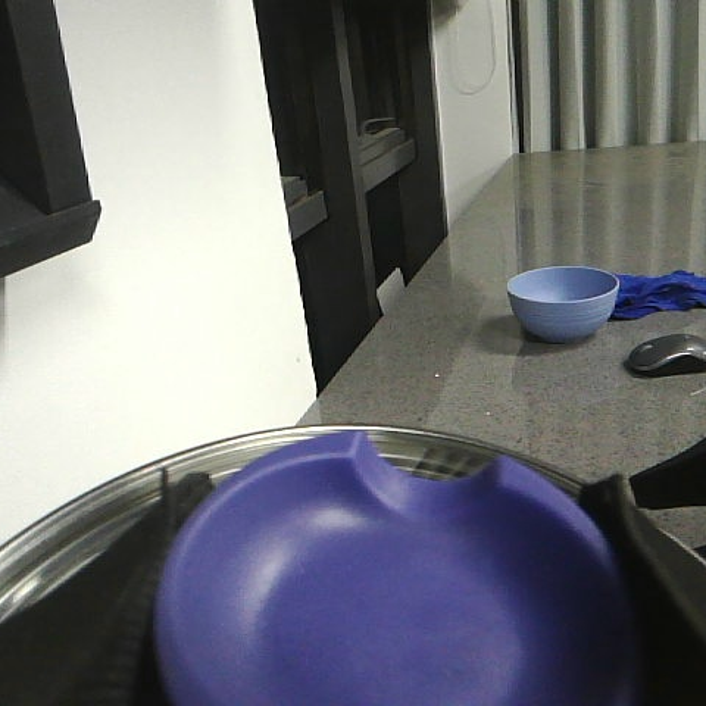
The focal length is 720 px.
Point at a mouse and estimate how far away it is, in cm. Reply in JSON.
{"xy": [668, 353], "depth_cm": 82.7}
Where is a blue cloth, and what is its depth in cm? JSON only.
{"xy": [677, 291], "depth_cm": 101.7}
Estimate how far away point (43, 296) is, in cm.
45.7
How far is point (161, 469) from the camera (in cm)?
18.4
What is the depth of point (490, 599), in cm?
8.6
